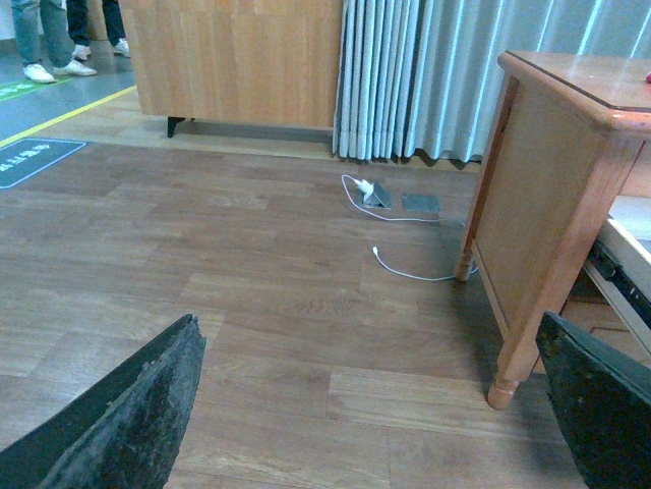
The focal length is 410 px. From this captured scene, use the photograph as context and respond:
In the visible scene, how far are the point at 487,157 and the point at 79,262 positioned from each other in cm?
100.9

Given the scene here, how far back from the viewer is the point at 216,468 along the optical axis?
2.005ft

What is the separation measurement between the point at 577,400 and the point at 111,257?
3.764 ft

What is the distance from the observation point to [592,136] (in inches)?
17.43

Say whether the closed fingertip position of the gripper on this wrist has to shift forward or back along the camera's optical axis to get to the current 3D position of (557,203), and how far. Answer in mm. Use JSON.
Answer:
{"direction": "forward", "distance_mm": 420}

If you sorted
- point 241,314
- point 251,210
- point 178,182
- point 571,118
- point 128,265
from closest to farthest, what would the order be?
point 571,118
point 241,314
point 128,265
point 251,210
point 178,182

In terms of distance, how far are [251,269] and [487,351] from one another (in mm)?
584

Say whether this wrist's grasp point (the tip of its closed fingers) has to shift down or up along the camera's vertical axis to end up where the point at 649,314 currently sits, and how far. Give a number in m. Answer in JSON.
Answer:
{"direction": "down", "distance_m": 0.043}

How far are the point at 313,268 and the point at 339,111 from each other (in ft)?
2.568

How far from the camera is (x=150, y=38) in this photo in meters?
1.592

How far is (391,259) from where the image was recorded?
1103 millimetres

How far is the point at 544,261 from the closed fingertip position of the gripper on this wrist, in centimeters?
52.1

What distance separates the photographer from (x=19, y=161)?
1543 mm

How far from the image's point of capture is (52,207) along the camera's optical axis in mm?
1256

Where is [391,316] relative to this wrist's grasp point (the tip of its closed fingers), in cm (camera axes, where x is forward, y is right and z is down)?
(81.4, 14.0, 12.7)

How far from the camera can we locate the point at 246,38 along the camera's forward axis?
61.26 inches

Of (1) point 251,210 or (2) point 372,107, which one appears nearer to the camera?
(1) point 251,210

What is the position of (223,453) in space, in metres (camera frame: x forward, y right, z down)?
(0.630, -0.159, 0.318)

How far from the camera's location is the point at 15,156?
1.579 m

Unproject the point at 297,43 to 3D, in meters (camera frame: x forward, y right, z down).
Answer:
(1.543, -0.106, -0.790)

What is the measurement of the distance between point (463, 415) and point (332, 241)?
597mm

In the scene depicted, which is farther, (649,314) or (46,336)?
(46,336)

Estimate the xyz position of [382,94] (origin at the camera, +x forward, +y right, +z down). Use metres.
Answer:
(1.519, 0.217, -0.585)

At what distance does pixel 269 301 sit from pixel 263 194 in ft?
1.807

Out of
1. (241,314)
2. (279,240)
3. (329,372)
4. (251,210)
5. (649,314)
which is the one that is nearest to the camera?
(649,314)

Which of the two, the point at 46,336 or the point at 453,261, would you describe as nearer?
the point at 46,336

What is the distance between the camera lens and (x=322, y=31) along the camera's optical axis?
4.948 ft
